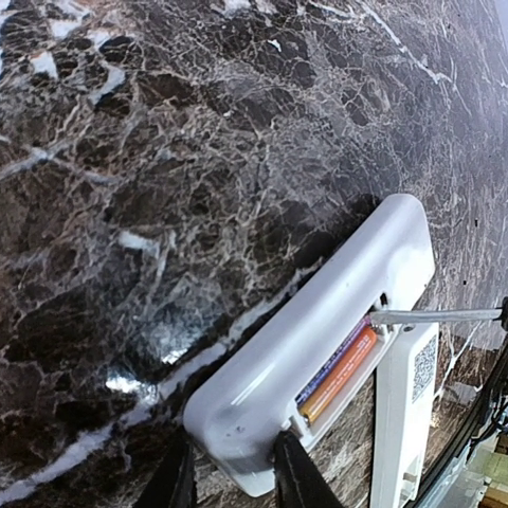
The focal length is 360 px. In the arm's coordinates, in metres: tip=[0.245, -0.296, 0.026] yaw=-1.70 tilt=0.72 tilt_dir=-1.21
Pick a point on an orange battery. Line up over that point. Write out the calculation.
Orange battery: pixel (343, 370)
Where the gripper would land: (235, 448)
Error right in the image ~ 0.044 m
Error up in the image ~ 0.013 m
Image right, in the arm's axes = (cos(yaw), sin(yaw)) = (cos(-1.70), sin(-1.70)) = (-0.129, -0.992)
Image up, in the arm's axes = (-sin(yaw), cos(yaw)) = (0.992, -0.129)
Move = error right * image right + error up * image up = 0.044 * (-0.129, -0.992) + 0.013 * (0.992, -0.129) = (0.007, -0.045) m
Goal = tip + move = (0.245, -0.296) + (0.007, -0.045) = (0.252, -0.341) m
Distance to move = sqrt(0.007**2 + (-0.045)**2) = 0.046 m
Lined up to begin with (within 0.02 m)? 0.046 >= 0.02, so no
